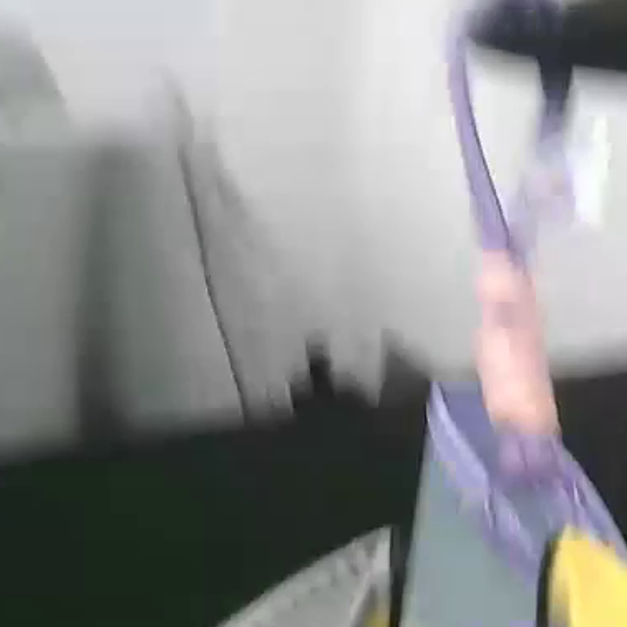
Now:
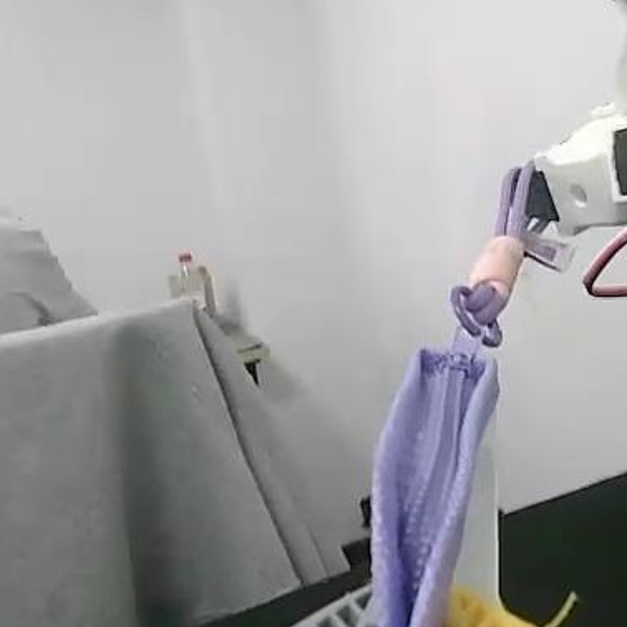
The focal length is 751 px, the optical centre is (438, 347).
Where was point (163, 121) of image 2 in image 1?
out of view
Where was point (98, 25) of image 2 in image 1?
out of view
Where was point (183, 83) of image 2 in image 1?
out of view
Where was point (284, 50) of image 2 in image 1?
out of view
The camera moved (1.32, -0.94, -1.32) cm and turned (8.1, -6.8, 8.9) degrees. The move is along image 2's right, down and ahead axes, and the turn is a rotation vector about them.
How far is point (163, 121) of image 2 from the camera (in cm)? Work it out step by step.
In image 1: out of view, so can't triangulate
Depth by eye ≈ 188.0 cm
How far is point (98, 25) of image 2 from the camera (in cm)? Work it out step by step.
In image 1: out of view, so can't triangulate
Depth by eye ≈ 180.8 cm
